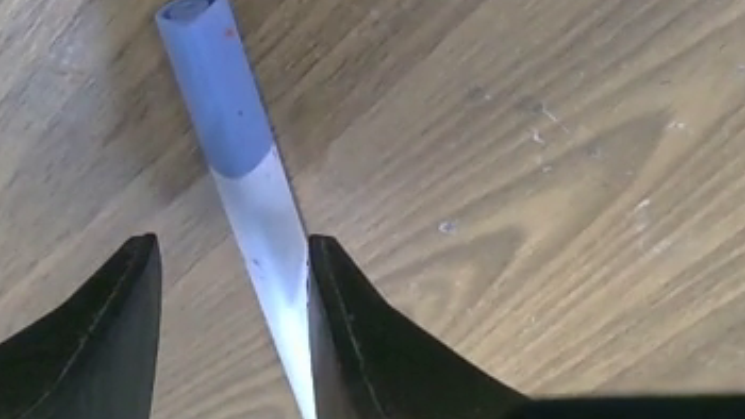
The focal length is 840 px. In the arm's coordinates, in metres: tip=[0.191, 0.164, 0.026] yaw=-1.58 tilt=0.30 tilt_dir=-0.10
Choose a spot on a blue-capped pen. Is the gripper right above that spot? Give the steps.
Blue-capped pen: pixel (241, 177)
Where the gripper would land: (231, 228)
Offset right in the image ~ 0.002 m
Offset up in the image ~ 0.012 m
Image right, in the arm's axes = (cos(yaw), sin(yaw)) = (cos(-1.58), sin(-1.58)) = (-0.009, -1.000)
Image up, in the arm's axes = (-sin(yaw), cos(yaw)) = (1.000, -0.009)
Move = offset right * image right + offset up * image up = 0.002 * (-0.009, -1.000) + 0.012 * (1.000, -0.009) = (0.012, -0.002) m
New position = tip + move = (0.191, 0.164) + (0.012, -0.002) = (0.203, 0.162) m
Length of the move = sqrt(0.012**2 + (-0.002)**2) = 0.012 m
Lined up (within 0.02 m)? 0.012 < 0.02, so yes
